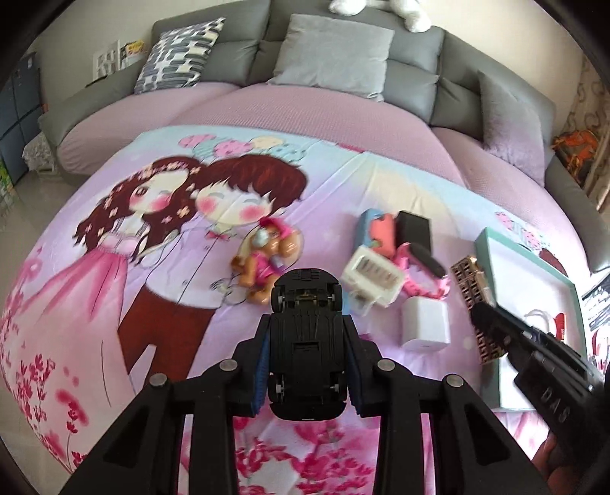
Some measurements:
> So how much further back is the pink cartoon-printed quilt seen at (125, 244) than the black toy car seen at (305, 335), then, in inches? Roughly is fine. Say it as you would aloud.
Four inches
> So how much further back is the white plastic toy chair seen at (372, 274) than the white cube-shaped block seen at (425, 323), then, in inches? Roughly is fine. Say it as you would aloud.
One inch
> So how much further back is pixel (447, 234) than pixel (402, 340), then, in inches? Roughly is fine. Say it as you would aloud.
Three inches
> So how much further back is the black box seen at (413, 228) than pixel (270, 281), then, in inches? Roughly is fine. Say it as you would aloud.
Two inches
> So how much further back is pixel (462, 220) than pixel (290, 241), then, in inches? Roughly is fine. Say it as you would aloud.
Three inches
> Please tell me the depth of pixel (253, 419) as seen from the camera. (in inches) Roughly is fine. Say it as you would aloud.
Five inches
